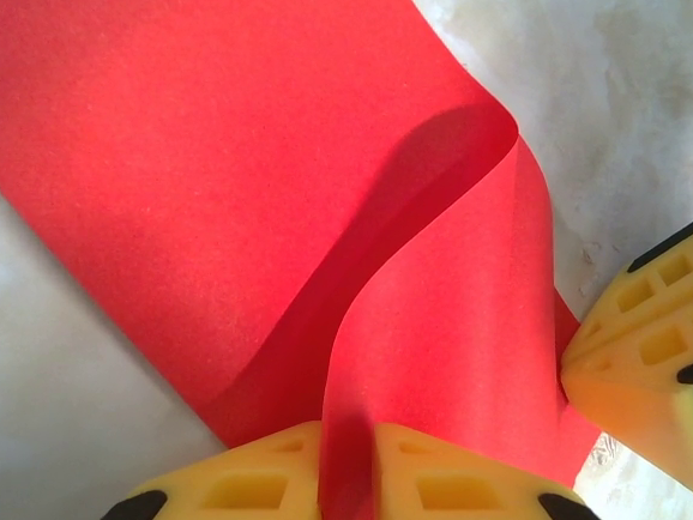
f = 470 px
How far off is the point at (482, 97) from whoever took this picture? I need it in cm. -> 12.4
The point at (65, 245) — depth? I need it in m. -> 0.075
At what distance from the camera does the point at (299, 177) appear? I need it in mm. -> 96
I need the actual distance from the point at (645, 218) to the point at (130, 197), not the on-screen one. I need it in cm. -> 16.3
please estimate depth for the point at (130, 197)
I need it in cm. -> 8.0
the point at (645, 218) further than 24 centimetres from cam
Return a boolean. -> False
